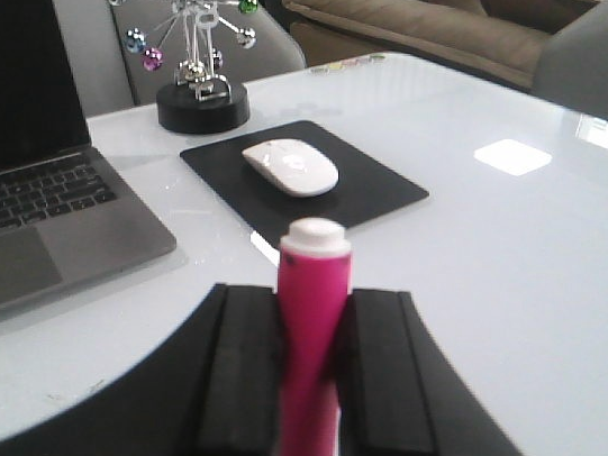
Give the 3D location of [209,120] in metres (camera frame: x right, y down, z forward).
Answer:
(-0.104, -0.118, 0.604)

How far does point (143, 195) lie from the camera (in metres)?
0.500

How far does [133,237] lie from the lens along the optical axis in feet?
1.410

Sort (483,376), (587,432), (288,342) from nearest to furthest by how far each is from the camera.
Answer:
(288,342)
(587,432)
(483,376)

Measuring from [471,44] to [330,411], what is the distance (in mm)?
1258

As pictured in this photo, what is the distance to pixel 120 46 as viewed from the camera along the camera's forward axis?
0.784 metres

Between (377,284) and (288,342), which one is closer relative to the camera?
(288,342)

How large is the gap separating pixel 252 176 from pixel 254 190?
0.087 feet

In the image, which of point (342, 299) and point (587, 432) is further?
point (587, 432)

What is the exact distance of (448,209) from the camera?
1.584ft

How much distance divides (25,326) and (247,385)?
0.332m

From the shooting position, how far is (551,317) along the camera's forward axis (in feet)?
1.223

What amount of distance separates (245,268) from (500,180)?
0.883 ft

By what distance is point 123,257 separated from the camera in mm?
410

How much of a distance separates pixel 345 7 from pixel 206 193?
113.3 cm

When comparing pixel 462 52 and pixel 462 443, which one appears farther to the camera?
pixel 462 52

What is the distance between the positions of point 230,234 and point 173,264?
0.056 m

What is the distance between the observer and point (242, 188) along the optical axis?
0.508 meters

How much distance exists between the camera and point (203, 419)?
7.6cm

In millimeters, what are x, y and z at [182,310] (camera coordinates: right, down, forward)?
(-82, 56, 377)

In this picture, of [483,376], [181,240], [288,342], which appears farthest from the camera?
[181,240]

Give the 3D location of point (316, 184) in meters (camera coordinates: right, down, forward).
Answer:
(0.011, -0.038, 0.482)

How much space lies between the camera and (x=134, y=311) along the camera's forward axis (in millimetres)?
376
